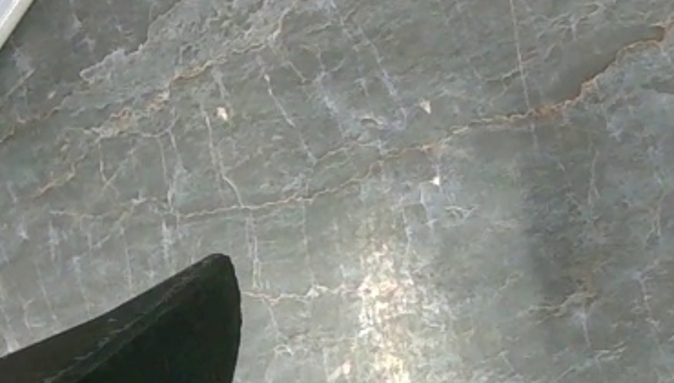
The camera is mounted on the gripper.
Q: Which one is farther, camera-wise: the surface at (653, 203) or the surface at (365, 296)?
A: the surface at (365, 296)
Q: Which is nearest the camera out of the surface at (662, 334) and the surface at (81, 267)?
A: the surface at (662, 334)
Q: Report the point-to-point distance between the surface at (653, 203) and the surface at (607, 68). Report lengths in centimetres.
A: 4.3 cm
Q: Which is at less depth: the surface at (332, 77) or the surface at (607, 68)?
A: the surface at (607, 68)
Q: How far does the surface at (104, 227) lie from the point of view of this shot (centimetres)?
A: 29.8 cm
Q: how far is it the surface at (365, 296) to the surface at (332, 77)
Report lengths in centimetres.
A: 7.3 cm
